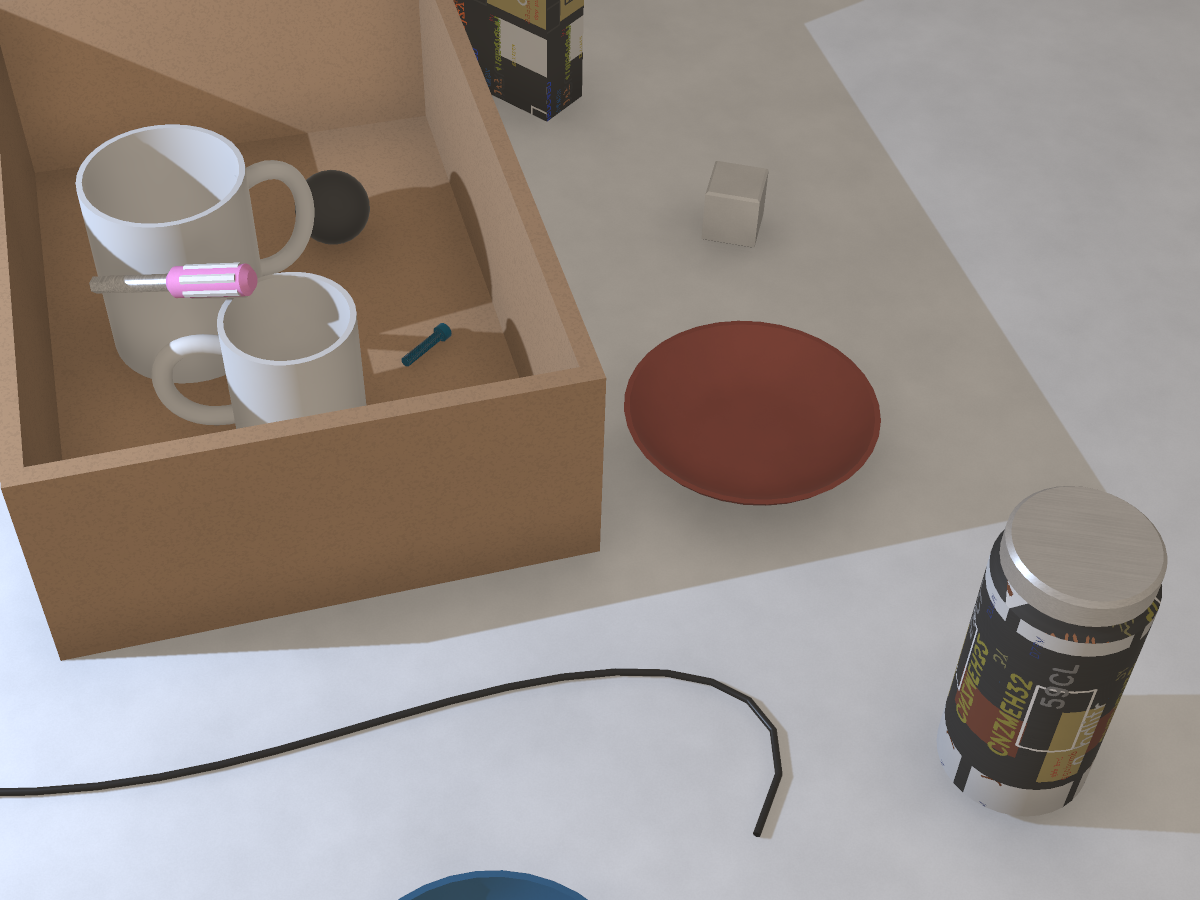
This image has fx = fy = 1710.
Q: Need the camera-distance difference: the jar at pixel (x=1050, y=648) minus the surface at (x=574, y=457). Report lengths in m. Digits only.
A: -0.13
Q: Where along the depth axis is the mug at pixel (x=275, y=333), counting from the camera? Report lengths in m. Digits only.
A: 0.87
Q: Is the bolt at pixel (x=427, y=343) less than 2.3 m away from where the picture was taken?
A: Yes.
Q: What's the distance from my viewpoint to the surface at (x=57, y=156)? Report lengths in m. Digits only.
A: 1.03
